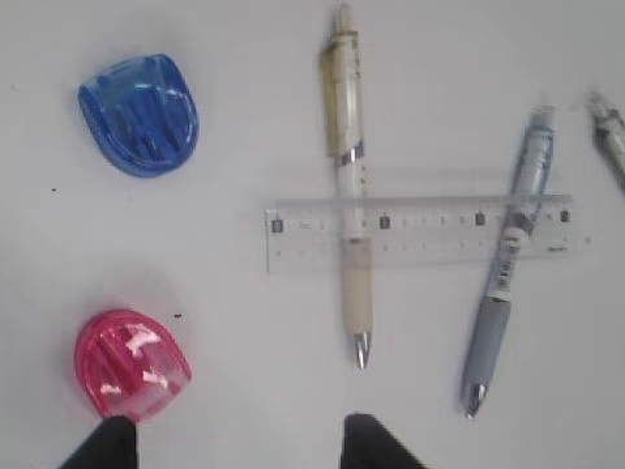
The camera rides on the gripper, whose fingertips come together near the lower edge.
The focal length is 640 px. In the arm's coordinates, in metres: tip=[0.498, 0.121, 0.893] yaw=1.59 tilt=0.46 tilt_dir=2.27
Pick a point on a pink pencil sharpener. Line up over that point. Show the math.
Pink pencil sharpener: at (133, 365)
Where the gripper would land: (120, 355)
Gap right in the picture ≈ 0.005 m
Gap up in the picture ≈ -0.004 m
Picture right, in the arm's axes = (cos(yaw), sin(yaw)) = (cos(1.59), sin(1.59)) = (-0.019, 1.000)
Picture up, in the arm's axes = (-sin(yaw), cos(yaw)) = (-1.000, -0.019)
Move = gap right * picture right + gap up * picture up = 0.005 * (-0.019, 1.000) + (-0.004) * (-1.000, -0.019) = (0.004, 0.005) m
Target = tip + move = (0.498, 0.121) + (0.004, 0.005) = (0.502, 0.126) m
Distance to move = sqrt(0.004^2 + 0.005^2) = 0.006 m
Lined up before moving (within 0.02 m)? 0.006 < 0.02, so yes
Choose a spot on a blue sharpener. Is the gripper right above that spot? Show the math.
Blue sharpener: at (140, 114)
Where the gripper would land: (120, 355)
Gap right in the picture ≈ 0.008 m
Gap up in the picture ≈ 0.084 m
Picture right, in the arm's axes = (cos(yaw), sin(yaw)) = (cos(1.59), sin(1.59)) = (-0.019, 1.000)
Picture up, in the arm's axes = (-sin(yaw), cos(yaw)) = (-1.000, -0.019)
Move = gap right * picture right + gap up * picture up = 0.008 * (-0.019, 1.000) + 0.084 * (-1.000, -0.019) = (-0.084, 0.006) m
Target = tip + move = (0.498, 0.121) + (-0.084, 0.006) = (0.414, 0.127) m
Distance to move = sqrt((-0.084)^2 + 0.006^2) = 0.084 m
Lined up (within 0.02 m)? 0.084 >= 0.02, so no
